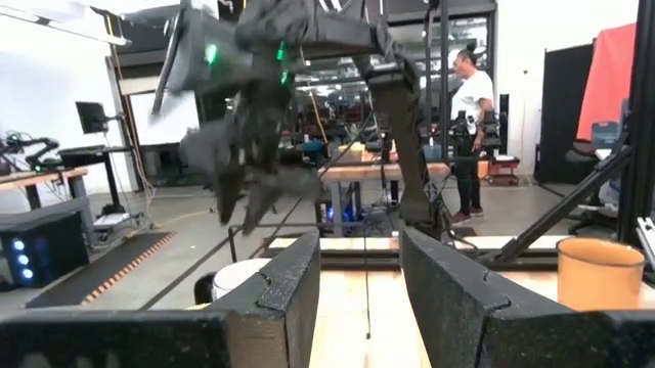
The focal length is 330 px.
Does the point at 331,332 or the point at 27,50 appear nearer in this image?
the point at 331,332

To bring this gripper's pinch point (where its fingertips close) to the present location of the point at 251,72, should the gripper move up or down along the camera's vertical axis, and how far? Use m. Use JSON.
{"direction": "up", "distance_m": 0.138}

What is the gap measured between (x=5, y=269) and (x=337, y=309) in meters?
3.46

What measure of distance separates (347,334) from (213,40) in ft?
1.46

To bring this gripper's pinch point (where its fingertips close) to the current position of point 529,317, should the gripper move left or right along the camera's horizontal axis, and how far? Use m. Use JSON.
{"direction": "right", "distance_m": 0.020}

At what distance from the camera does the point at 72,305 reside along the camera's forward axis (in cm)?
233.9

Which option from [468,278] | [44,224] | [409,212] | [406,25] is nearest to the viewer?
[468,278]

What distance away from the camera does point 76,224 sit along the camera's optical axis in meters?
3.06

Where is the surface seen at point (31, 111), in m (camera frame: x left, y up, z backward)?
(3.423, 0.858, -3.739)

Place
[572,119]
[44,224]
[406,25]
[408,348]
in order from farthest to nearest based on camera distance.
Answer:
[406,25], [572,119], [44,224], [408,348]

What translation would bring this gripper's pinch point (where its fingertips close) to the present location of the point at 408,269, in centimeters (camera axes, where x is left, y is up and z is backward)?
(-1.3, -0.5, 1.3)

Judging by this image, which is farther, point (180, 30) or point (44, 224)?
point (44, 224)

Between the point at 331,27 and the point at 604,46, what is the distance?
388.7 centimetres

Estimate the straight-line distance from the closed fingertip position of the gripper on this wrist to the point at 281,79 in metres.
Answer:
0.30

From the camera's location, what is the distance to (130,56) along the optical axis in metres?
4.93

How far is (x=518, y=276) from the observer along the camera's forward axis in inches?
25.51

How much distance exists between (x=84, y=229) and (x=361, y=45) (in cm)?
382.2

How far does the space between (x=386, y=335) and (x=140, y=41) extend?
5742 mm

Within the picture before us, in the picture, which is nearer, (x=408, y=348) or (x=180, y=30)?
(x=180, y=30)

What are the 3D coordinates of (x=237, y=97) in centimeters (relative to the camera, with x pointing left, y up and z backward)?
(9.7, 9.4, -34.6)

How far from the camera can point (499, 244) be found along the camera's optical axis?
79.3 cm

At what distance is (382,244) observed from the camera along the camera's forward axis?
84.0cm

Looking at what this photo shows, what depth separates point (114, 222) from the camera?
3.68 meters

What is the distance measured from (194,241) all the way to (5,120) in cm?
240.4

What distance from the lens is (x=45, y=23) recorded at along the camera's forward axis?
3.74m

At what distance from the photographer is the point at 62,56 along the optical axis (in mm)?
4193

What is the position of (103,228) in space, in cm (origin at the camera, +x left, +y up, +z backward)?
(249.8, -45.9, -361.0)
